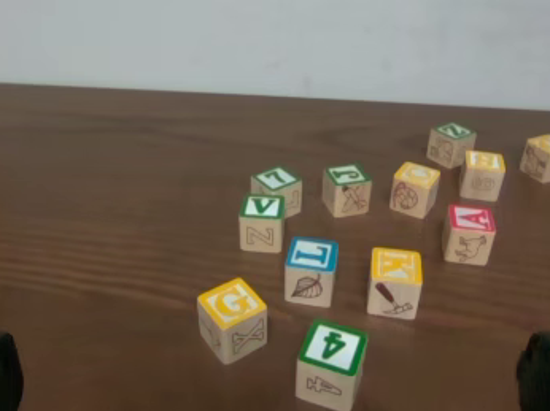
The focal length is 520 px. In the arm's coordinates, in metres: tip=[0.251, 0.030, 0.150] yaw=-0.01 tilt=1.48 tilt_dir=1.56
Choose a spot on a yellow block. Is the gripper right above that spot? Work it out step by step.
Yellow block: pixel (395, 264)
Going straight down, the gripper lands: below the picture
Error right in the picture ≈ 0.081 m
Error up in the picture ≈ 0.182 m
Picture right, in the arm's axes = (cos(yaw), sin(yaw)) = (cos(-0.01), sin(-0.01)) = (1.000, -0.010)
Picture up, in the arm's axes = (-sin(yaw), cos(yaw)) = (0.010, 1.000)
Move = error right * picture right + error up * picture up = 0.081 * (1.000, -0.010) + 0.182 * (0.010, 1.000) = (0.083, 0.181) m
New position = tip + move = (0.251, 0.030) + (0.083, 0.181) = (0.334, 0.211) m
Distance to move = sqrt(0.083^2 + 0.181^2) = 0.199 m
Lined up (within 0.02 m)? 0.199 >= 0.02, so no
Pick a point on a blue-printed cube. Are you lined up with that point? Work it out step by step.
Blue-printed cube: pixel (313, 253)
Going straight down, the gripper lands: below the picture
Error right in the picture ≈ 0.032 m
Error up in the picture ≈ 0.192 m
Picture right, in the arm's axes = (cos(yaw), sin(yaw)) = (cos(-0.01), sin(-0.01)) = (1.000, -0.010)
Picture up, in the arm's axes = (-sin(yaw), cos(yaw)) = (0.010, 1.000)
Move = error right * picture right + error up * picture up = 0.032 * (1.000, -0.010) + 0.192 * (0.010, 1.000) = (0.034, 0.192) m
New position = tip + move = (0.251, 0.030) + (0.034, 0.192) = (0.285, 0.222) m
Distance to move = sqrt(0.034^2 + 0.192^2) = 0.195 m
Lined up (within 0.02 m)? 0.195 >= 0.02, so no
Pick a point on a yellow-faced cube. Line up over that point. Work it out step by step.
Yellow-faced cube: pixel (415, 178)
Going straight down, the gripper lands: below the picture
Error right in the picture ≈ 0.118 m
Error up in the picture ≈ 0.280 m
Picture right, in the arm's axes = (cos(yaw), sin(yaw)) = (cos(-0.01), sin(-0.01)) = (1.000, -0.010)
Picture up, in the arm's axes = (-sin(yaw), cos(yaw)) = (0.010, 1.000)
Move = error right * picture right + error up * picture up = 0.118 * (1.000, -0.010) + 0.280 * (0.010, 1.000) = (0.121, 0.279) m
New position = tip + move = (0.251, 0.030) + (0.121, 0.279) = (0.372, 0.309) m
Distance to move = sqrt(0.121^2 + 0.279^2) = 0.304 m
Lined up to begin with (within 0.02 m)? 0.304 >= 0.02, so no
